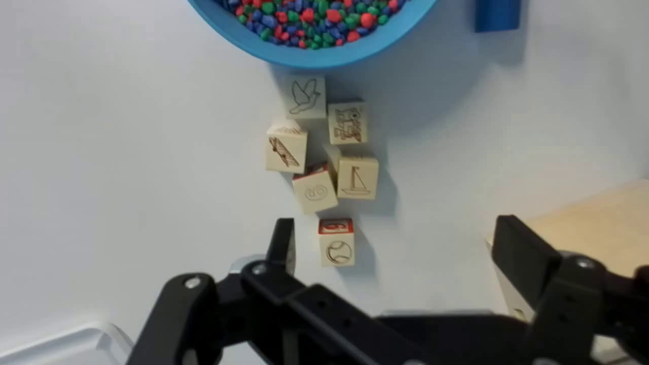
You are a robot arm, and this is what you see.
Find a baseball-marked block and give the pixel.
(338, 251)
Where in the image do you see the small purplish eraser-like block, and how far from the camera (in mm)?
I don't see the small purplish eraser-like block anywhere in the frame.
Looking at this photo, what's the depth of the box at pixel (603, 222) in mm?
I'd say 322 mm.
